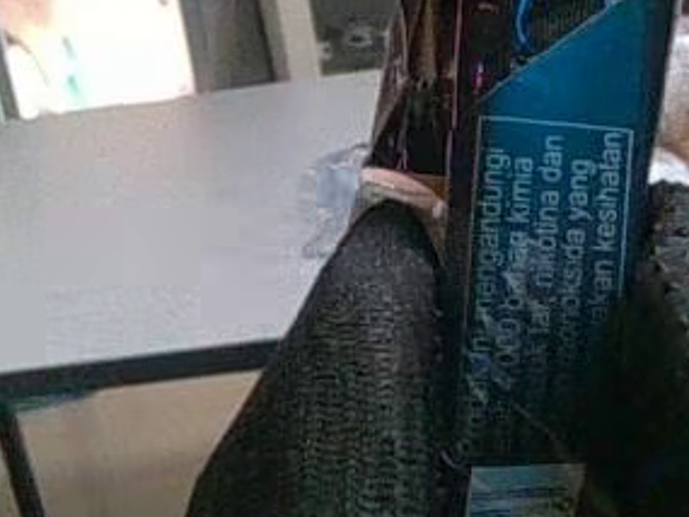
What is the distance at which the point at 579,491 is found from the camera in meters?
0.083

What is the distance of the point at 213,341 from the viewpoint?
46.9 cm

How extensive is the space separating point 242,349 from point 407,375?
40.0 centimetres

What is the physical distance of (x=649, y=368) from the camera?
0.237 ft

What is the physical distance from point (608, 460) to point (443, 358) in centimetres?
1.7

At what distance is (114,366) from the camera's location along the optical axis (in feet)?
1.545

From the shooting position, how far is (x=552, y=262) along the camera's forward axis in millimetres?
77

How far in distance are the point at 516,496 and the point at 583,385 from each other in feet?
0.037

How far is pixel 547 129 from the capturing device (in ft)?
0.248

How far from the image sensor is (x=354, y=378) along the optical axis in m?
0.067

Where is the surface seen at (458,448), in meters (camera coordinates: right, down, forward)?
(0.010, 0.016, 0.082)

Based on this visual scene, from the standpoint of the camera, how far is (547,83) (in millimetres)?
75

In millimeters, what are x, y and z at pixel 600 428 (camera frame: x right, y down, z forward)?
(21, 14, 81)

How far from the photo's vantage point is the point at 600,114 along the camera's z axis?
7.5 centimetres

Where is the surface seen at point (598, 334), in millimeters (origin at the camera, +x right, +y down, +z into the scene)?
(21, 6, 79)
